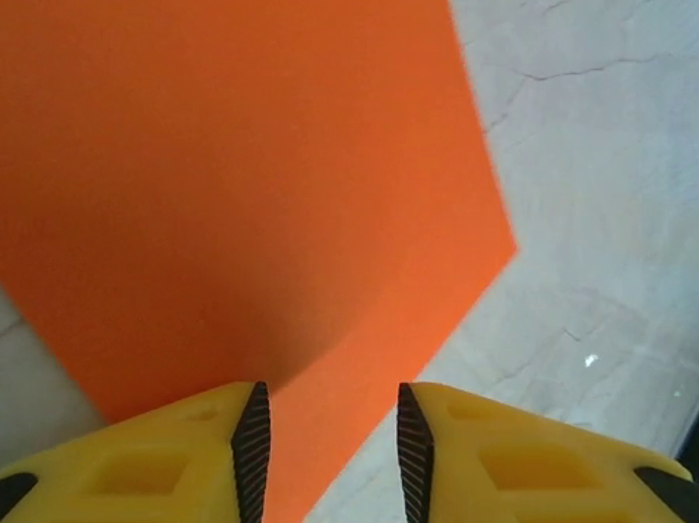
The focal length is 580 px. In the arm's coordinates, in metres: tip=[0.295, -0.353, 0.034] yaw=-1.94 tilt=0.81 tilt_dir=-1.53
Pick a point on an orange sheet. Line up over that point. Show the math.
Orange sheet: pixel (165, 67)
Where the gripper would land: (282, 384)
Offset right in the image ≈ -0.020 m
Offset up in the image ≈ 0.054 m
Image right, in the arm's axes = (cos(yaw), sin(yaw)) = (cos(-1.94), sin(-1.94)) = (-0.361, -0.933)
Image up, in the arm's axes = (-sin(yaw), cos(yaw)) = (0.933, -0.361)
Move = offset right × image right + offset up × image up = -0.020 × (-0.361, -0.933) + 0.054 × (0.933, -0.361) = (0.058, -0.001) m
Goal = tip + move = (0.295, -0.353) + (0.058, -0.001) = (0.353, -0.354) m
Distance to move = √(0.058² + (-0.001)²) = 0.058 m
Lined up already (within 0.02 m)? 0.058 ≥ 0.02, so no
